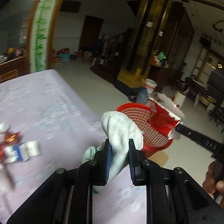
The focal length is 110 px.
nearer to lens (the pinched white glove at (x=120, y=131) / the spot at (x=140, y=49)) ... pinched white glove at (x=120, y=131)
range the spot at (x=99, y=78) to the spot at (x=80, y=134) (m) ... 2.6
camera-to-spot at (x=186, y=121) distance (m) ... 1.9
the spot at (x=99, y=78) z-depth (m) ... 2.6
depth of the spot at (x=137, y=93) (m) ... 2.1
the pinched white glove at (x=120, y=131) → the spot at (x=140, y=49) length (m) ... 1.9
